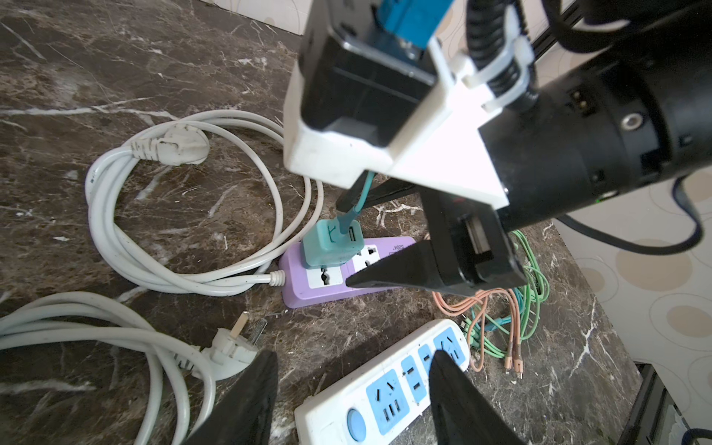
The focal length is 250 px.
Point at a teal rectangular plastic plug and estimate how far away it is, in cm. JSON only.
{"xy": [330, 247], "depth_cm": 19.0}
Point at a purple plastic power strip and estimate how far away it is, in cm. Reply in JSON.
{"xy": [312, 286], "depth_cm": 21.5}
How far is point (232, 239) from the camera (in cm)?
23.0
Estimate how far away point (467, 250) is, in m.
0.110
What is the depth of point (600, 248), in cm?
59.4
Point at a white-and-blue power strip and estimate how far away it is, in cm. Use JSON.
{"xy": [372, 404], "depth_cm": 20.1}
